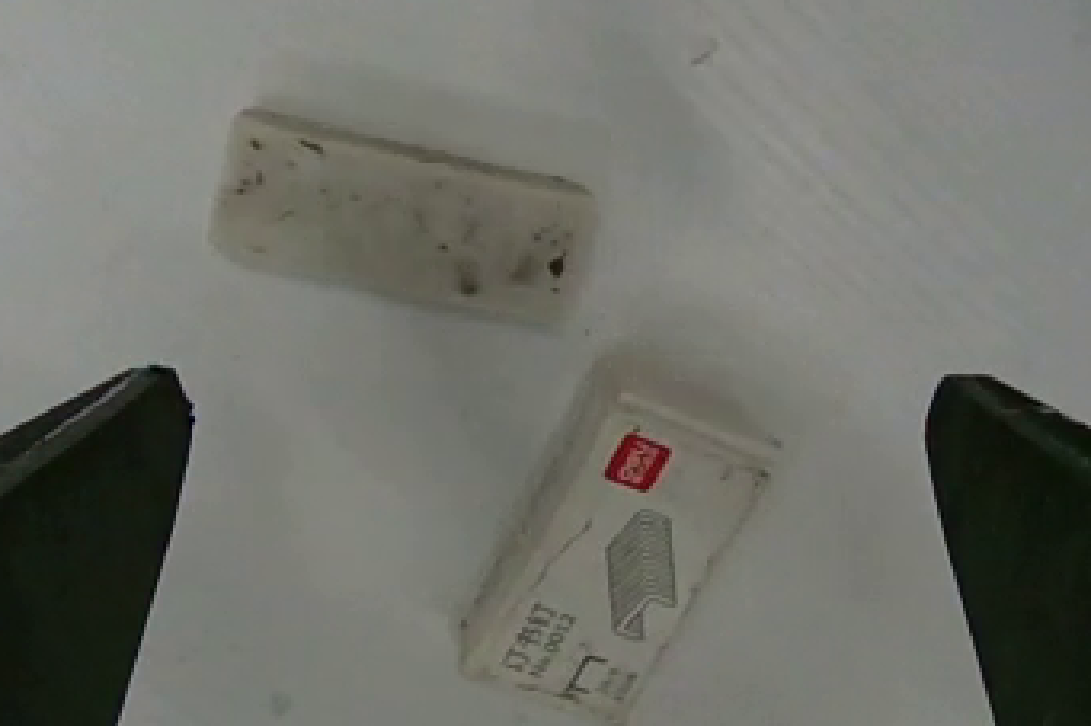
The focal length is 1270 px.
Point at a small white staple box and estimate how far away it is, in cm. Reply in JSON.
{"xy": [657, 468], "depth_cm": 19.4}
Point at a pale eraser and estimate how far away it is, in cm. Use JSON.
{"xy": [321, 203], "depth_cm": 18.0}
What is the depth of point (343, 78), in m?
0.185
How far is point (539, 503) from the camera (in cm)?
19.9
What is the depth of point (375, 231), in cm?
18.2
